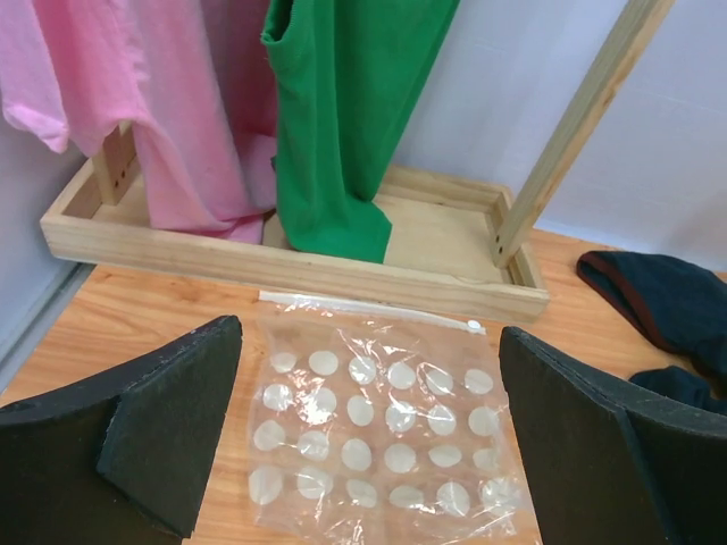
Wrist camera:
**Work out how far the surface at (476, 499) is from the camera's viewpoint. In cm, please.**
38.8

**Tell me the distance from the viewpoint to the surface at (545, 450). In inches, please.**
4.3

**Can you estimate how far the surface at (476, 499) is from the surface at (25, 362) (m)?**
0.423

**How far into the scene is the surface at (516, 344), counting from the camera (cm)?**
13.2

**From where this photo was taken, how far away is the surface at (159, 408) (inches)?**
3.7

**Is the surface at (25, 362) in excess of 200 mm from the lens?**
yes

